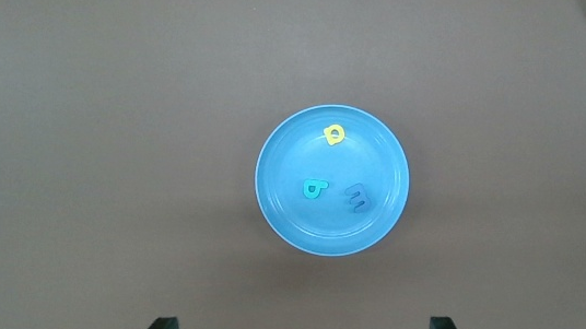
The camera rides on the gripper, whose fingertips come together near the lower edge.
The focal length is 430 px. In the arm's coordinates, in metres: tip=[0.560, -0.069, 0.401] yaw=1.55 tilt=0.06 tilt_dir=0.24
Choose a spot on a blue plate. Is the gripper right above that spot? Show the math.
Blue plate: pixel (332, 172)
Where the gripper would land: (320, 170)
Error right in the image ≈ 0.017 m
Error up in the image ≈ -0.004 m
Image right, in the arm's axes = (cos(yaw), sin(yaw)) = (cos(1.55), sin(1.55)) = (0.021, 1.000)
Image up, in the arm's axes = (-sin(yaw), cos(yaw)) = (-1.000, 0.021)
Move = error right * image right + error up * image up = 0.017 * (0.021, 1.000) + (-0.004) * (-1.000, 0.021) = (0.004, 0.017) m
New position = tip + move = (0.560, -0.069) + (0.004, 0.017) = (0.564, -0.052) m
Length of the move = sqrt(0.004^2 + 0.017^2) = 0.017 m
Lined up (within 0.02 m)? 0.017 < 0.02, so yes
